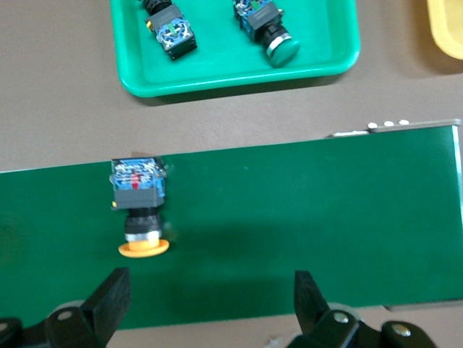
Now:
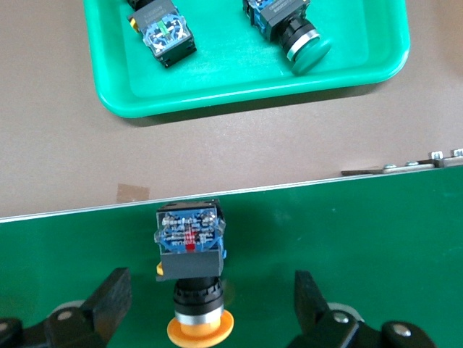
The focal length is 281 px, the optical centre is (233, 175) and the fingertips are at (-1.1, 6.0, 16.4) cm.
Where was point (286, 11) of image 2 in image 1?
[266, 18]
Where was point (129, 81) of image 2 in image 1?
[143, 70]
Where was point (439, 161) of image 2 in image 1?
[372, 129]
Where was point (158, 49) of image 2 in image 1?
[167, 45]
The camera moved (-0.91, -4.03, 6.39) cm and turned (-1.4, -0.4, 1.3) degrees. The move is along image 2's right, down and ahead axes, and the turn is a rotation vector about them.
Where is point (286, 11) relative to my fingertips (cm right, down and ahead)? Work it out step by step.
Same point in image 1: (266, 18)
Lens distortion: small
Corrected for the turn = (266, 18) rotated by (1.4, 0.4, -1.3) degrees = (265, 8)
Shift in x = 265 − 286 = -21 px
Pixels from centre = 265 − 233 = 32 px
Depth = (focal length × move right − pixels from centre × move ahead) / shift = (281 × (-0.91) − 32 × 6.39) / (-21) = (-255.71 − 204.48) / (-21) = -460.19 / (-21) = 21.9 cm
Right of the camera = (x − centre x) × depth / focal length = (286 − 233) × 21.9 / 281 = 4.1 cm
Down from the camera = (y − centre y) × depth / focal length = (11 − 175) × 21.9 / 281 = -12.8 cm
Offset = (right, down, depth) − fingertips = (4.1, -12.8, 21.9) − (-1.1, 6.0, 16.4) = (5.2, -18.8, 5.5) cm
Would closing now pinch that exact spot? no
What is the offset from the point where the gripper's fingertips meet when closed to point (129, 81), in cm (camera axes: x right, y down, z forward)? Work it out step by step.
Same point in image 1: (143, 70)
Lens distortion: small
Corrected for the turn = (143, 70) rotated by (1.4, 0.4, -1.3) degrees = (142, 64)
Shift in y = 64 − 81 = -17 px
Pixels from centre = 64 − 175 = -111 px
Depth = (focal length × move down − pixels from centre × move ahead) / shift = (281 × (-4.03) − (-111) × 6.39) / (-17) = (-1132.43 − (-709.29)) / (-17) = -423.14 / (-17) = 24.9 cm
Right of the camera = (x − centre x) × depth / focal length = (129 − 233) × 24.9 / 281 = -9.2 cm
Down from the camera = (y − centre y) × depth / focal length = (81 − 175) × 24.9 / 281 = -8.3 cm
Offset = (right, down, depth) − fingertips = (-9.2, -8.3, 24.9) − (-1.1, 6.0, 16.4) = (-8.1, -14.3, 8.5) cm
Would closing now pinch that exact spot? no
